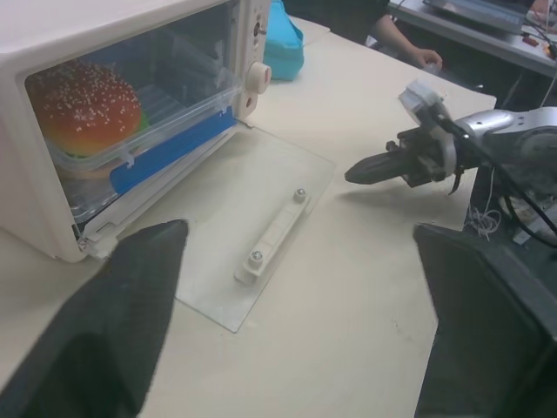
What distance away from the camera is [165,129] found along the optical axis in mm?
309

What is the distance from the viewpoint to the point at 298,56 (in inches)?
20.73

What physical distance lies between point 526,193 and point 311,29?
578mm

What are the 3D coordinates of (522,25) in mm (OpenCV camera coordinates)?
(755, -571, 1048)

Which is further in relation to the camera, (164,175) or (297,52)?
(297,52)

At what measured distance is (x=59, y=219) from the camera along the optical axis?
23.8cm

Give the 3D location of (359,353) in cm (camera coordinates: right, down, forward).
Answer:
(6.4, 11.4, 27.1)

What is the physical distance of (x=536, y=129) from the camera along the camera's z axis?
33.8 cm

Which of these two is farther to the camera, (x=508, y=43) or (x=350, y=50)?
(x=508, y=43)

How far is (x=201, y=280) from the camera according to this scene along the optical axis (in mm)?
293

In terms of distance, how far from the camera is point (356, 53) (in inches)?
26.67

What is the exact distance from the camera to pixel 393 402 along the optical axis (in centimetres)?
24.8

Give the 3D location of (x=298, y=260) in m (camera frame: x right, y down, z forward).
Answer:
(0.019, 0.048, 0.322)

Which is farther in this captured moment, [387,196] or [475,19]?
[475,19]

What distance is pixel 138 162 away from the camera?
0.941 ft

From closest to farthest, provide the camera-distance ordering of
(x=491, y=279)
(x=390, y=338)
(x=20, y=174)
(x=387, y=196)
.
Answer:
(x=491, y=279), (x=20, y=174), (x=390, y=338), (x=387, y=196)

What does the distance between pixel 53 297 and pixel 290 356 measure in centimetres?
18.6

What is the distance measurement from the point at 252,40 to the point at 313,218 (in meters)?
0.198

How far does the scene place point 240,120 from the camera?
1.491 ft

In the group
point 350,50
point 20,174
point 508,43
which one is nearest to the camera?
point 20,174

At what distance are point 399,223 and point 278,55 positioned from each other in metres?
0.319

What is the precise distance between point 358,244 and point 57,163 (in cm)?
26.9

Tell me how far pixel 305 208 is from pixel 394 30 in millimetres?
778
